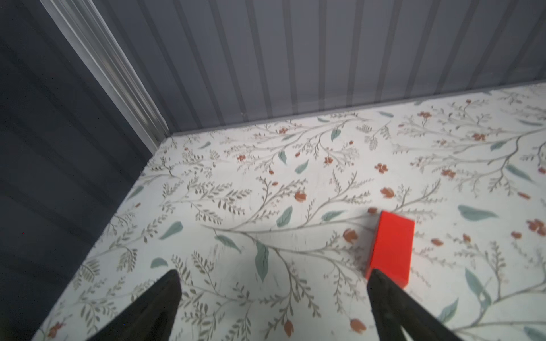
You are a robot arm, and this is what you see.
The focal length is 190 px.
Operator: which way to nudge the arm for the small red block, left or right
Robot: right
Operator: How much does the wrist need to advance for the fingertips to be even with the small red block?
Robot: 2.4 inches
